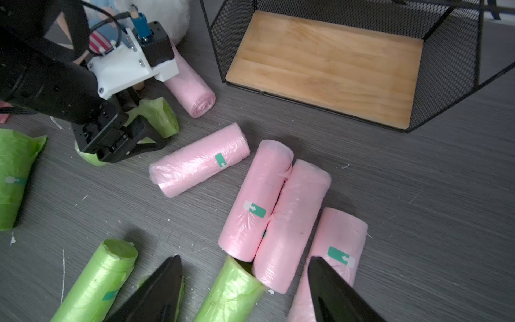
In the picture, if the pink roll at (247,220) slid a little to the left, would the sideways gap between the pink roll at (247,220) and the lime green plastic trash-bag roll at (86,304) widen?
no

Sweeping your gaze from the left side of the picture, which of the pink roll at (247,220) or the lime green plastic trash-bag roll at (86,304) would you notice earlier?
the lime green plastic trash-bag roll

